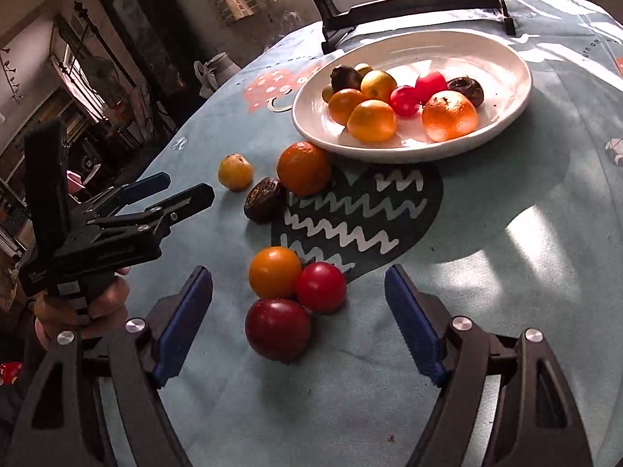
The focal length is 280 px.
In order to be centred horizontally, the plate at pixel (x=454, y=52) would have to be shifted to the left.
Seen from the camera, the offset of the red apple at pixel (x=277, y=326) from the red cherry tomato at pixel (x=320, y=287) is 0.023 metres left, 0.017 metres down and 0.017 metres back.
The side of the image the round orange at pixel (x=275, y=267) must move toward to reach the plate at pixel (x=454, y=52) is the right.
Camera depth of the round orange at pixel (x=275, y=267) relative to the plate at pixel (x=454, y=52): closer.
